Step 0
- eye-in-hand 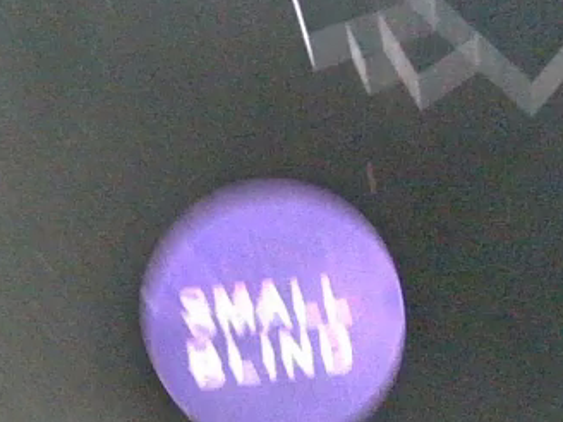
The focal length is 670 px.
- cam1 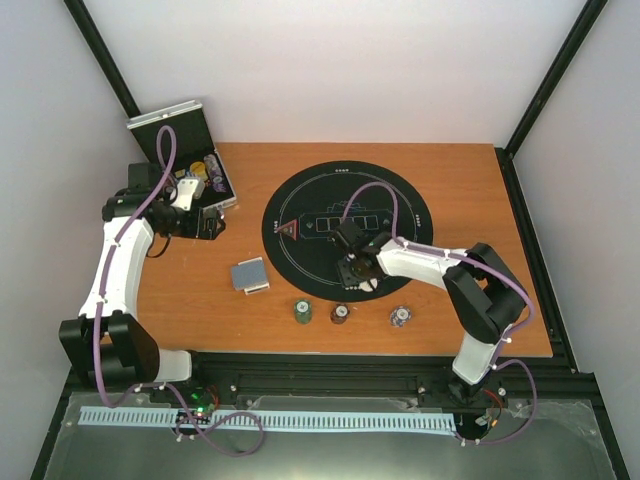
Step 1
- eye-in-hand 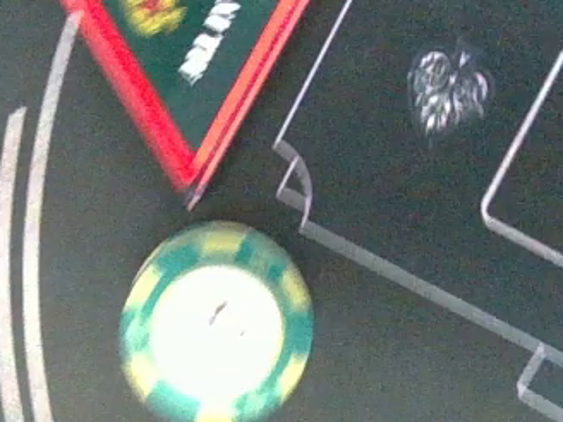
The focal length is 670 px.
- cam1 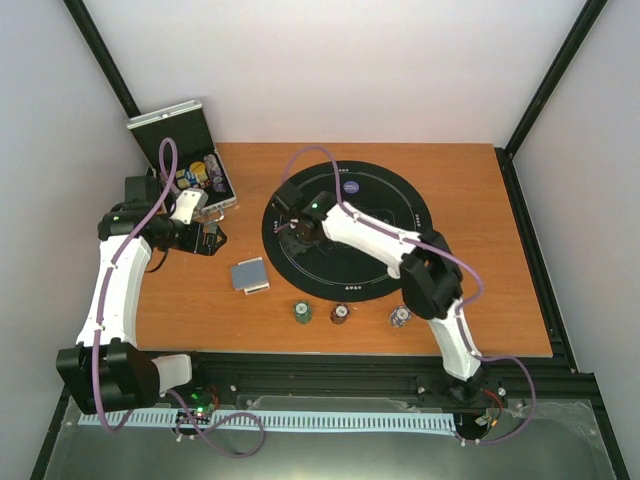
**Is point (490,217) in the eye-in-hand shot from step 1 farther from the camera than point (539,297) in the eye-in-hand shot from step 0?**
Yes

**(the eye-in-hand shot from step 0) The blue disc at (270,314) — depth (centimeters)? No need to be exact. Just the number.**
12

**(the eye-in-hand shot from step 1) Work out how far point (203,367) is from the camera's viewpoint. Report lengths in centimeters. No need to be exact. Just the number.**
14

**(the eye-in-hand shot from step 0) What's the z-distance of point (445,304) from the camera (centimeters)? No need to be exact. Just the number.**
13

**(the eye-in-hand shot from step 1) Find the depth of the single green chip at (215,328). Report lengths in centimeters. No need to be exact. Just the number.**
14

